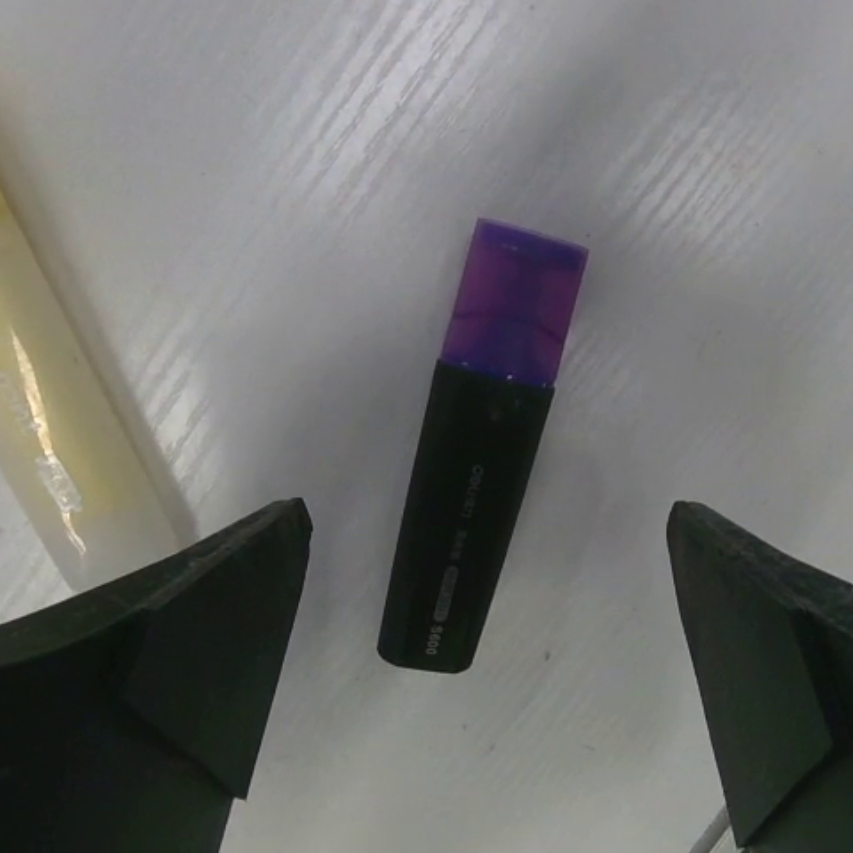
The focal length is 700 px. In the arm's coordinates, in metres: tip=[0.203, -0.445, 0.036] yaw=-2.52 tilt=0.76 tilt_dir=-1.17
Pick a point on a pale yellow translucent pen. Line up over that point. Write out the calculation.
Pale yellow translucent pen: at (18, 372)
Spot straight below the gripper: (482, 504)
Gap right in the picture ~ -0.090 m
Gap up in the picture ~ 0.032 m
Picture right, in the arm's axes = (cos(yaw), sin(yaw)) = (cos(-2.52), sin(-2.52)) = (-0.813, -0.582)
Picture up, in the arm's axes = (-sin(yaw), cos(yaw)) = (0.582, -0.813)
Move = gap right * picture right + gap up * picture up = -0.090 * (-0.813, -0.582) + 0.032 * (0.582, -0.813) = (0.092, 0.026) m
New position = tip + move = (0.203, -0.445) + (0.092, 0.026) = (0.295, -0.419) m
Distance to move = sqrt(0.092**2 + 0.026**2) = 0.096 m
Lined up before moving (within 0.02 m)? 0.096 >= 0.02, so no
